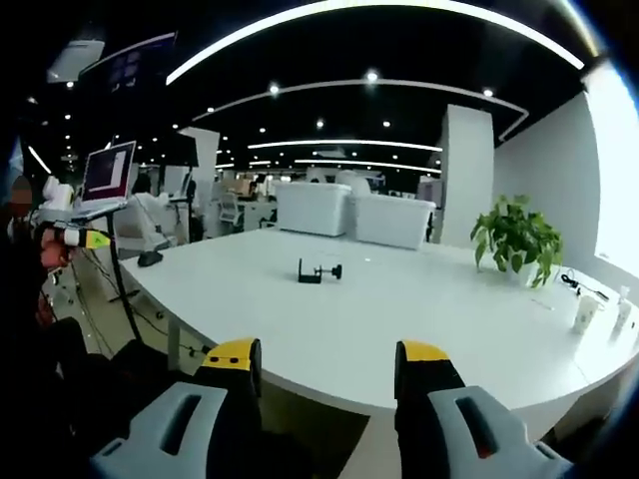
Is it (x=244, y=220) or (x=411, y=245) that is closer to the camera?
(x=411, y=245)

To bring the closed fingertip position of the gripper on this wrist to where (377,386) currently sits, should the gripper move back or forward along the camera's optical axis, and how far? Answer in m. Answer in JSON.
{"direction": "forward", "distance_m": 0.076}

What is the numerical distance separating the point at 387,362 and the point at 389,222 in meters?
0.801

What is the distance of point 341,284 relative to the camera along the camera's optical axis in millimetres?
514

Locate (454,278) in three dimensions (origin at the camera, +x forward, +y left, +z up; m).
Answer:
(0.588, -0.410, -0.125)

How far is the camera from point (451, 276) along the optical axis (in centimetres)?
60.6

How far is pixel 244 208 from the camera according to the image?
133.53 inches

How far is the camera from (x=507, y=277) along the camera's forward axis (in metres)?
0.590

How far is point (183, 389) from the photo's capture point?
4.8 cm

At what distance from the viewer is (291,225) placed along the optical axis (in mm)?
1179

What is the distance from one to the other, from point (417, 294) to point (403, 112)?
4.241 m

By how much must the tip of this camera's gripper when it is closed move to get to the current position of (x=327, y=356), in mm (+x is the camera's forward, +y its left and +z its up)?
(132, 12, -105)

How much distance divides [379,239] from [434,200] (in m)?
1.967

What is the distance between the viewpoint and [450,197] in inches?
98.47

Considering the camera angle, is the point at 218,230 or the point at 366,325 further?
the point at 218,230

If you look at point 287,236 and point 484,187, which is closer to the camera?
point 287,236

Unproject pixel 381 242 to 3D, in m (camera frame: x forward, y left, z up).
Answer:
(1.026, -0.266, -0.013)

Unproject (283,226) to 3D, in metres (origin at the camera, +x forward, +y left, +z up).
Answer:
(1.203, 0.262, 0.083)

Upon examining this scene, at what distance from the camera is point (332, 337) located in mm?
304

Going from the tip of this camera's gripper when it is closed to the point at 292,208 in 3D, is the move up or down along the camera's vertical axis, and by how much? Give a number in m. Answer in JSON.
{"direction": "up", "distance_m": 0.233}

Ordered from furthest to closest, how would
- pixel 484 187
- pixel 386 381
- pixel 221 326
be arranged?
pixel 484 187 → pixel 221 326 → pixel 386 381

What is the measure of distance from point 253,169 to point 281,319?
18.073 ft

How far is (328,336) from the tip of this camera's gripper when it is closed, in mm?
202

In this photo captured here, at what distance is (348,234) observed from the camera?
1.223 meters

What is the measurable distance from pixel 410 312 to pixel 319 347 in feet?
0.691

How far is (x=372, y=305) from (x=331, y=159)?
17.358ft

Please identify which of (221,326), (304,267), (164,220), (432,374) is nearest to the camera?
(432,374)
